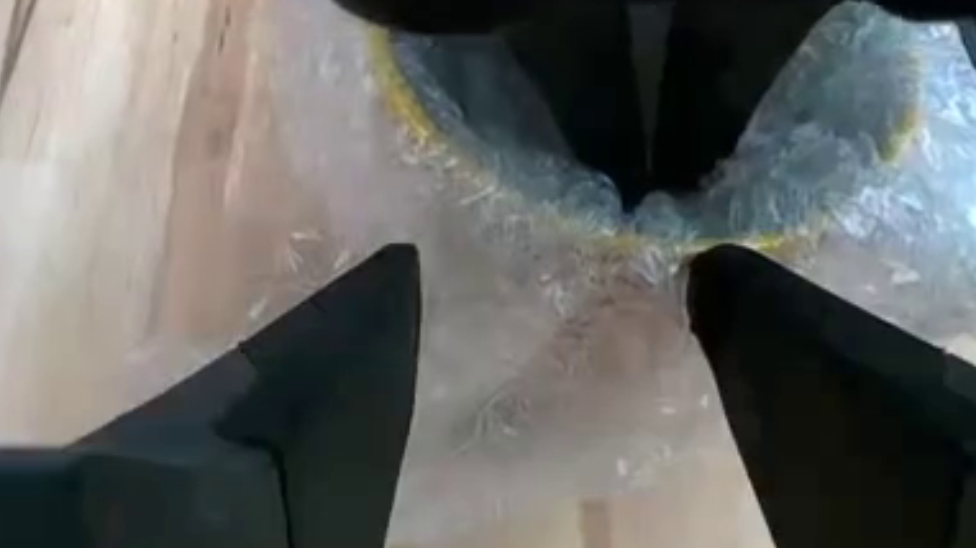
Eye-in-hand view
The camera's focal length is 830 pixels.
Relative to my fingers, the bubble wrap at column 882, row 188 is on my right.
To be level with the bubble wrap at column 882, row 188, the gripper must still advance 0.8 centimeters.
